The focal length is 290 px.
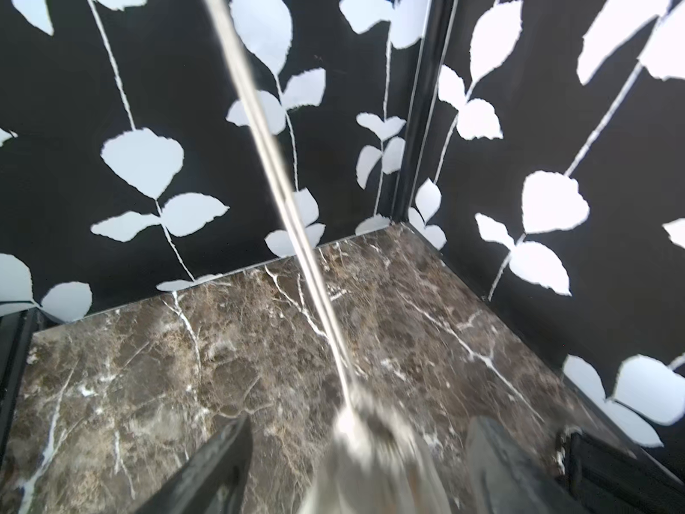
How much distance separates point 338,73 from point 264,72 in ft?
0.413

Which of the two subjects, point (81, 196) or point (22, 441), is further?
point (81, 196)

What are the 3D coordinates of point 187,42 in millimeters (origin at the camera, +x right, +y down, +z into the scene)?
(-200, -260, 392)

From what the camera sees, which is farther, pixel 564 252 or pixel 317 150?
pixel 317 150

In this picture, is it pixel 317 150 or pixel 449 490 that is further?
pixel 317 150

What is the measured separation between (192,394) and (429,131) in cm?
61.4

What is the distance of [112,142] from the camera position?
1.367 ft

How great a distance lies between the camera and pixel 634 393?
15.21 inches

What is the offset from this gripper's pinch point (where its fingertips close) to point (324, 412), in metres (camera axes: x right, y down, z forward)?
(-0.029, 0.147, 0.299)

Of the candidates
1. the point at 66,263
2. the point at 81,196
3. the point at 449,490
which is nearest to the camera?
the point at 449,490

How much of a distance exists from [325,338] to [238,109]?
1.198 ft

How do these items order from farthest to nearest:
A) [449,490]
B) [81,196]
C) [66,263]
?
[66,263] > [81,196] > [449,490]

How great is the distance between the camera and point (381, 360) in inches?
17.69

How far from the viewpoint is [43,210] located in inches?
16.74

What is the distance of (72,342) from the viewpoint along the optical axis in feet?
1.475

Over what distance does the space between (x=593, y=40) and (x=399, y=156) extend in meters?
0.370

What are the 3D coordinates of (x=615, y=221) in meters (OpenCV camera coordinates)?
(0.359, -0.043, 0.359)

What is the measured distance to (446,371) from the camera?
17.35 inches

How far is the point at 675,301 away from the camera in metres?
0.326

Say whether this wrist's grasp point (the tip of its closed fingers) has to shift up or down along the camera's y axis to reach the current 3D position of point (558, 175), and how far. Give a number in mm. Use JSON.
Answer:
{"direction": "up", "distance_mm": 163}

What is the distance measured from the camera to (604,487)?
32.3cm

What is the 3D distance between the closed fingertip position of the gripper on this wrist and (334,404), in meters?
0.337

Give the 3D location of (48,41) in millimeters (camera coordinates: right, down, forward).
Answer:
(-324, -222, 341)

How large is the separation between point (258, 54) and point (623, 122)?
0.485 meters

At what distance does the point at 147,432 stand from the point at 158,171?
344mm

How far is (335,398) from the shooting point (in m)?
0.405

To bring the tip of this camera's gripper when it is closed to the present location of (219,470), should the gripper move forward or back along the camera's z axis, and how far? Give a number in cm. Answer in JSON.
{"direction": "back", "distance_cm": 1.9}
